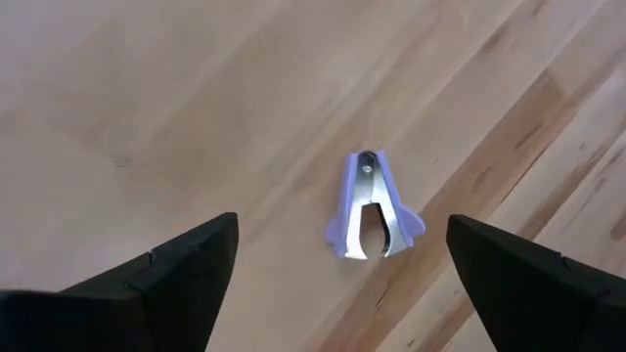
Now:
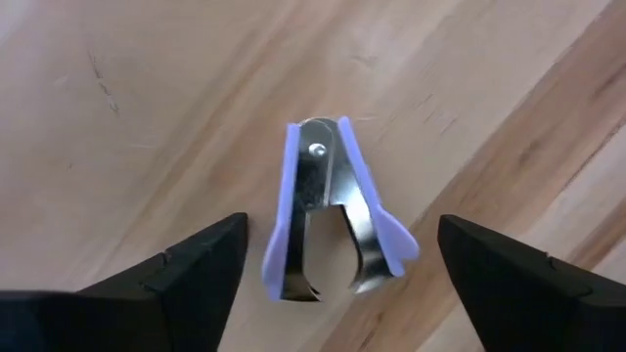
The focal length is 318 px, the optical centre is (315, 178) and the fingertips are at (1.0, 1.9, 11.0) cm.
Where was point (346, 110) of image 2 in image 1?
[379, 145]
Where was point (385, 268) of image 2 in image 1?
[403, 241]
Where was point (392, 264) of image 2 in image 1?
[407, 239]
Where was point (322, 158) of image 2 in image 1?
[368, 174]
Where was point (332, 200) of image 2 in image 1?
[372, 200]
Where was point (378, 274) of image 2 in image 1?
[398, 245]
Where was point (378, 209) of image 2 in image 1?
[399, 206]
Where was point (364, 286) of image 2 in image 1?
[389, 252]
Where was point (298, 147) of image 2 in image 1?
[357, 167]
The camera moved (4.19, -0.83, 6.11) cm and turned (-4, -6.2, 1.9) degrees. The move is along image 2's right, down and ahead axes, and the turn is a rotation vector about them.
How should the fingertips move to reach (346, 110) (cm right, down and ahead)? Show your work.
Same point in image 1: (379, 145)
Lens distortion: small
Corrected for the turn = (379, 145) rotated by (4, 6.2, -1.9) degrees = (415, 118)
Parallax in x = 415 − 346 = 69 px
Pixels from centre = 415 − 315 = 100 px
Depth = (focal length × move right − pixels from centre × move ahead) / parallax = (318 × 4.19 − 100 × 6.11) / 69 = (1332.42 − 611) / 69 = 721.42 / 69 = 10.5 cm
Right of the camera = (x − centre x) × depth / focal length = (346 − 315) × 10.5 / 318 = 1.0 cm
Down from the camera = (y − centre y) × depth / focal length = (110 − 178) × 10.5 / 318 = -2.2 cm
From the fingertips = (right, down, depth) − fingertips = (1.0, -2.2, 10.5) − (1.0, 1.9, 11.0) = (0.0, -4.1, -0.5) cm
Between the fingers? no
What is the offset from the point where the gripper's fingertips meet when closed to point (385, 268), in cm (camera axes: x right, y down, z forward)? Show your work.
Same point in image 1: (403, 241)
Lens distortion: small
Corrected for the turn = (403, 241) rotated by (4, 6.2, -1.9) degrees = (442, 216)
Parallax in x = 442 − 385 = 57 px
Pixels from centre = 442 − 315 = 127 px
Depth = (focal length × move right − pixels from centre × move ahead) / parallax = (318 × 4.19 − 127 × 6.11) / 57 = (1332.42 − 775.97) / 57 = 556.45 / 57 = 9.8 cm
Right of the camera = (x − centre x) × depth / focal length = (385 − 315) × 9.8 / 318 = 2.2 cm
Down from the camera = (y − centre y) × depth / focal length = (268 − 178) × 9.8 / 318 = 2.8 cm
From the fingertips = (right, down, depth) − fingertips = (2.2, 2.8, 9.8) − (1.0, 1.9, 11.0) = (1.2, 0.9, -1.2) cm
Between the fingers? yes
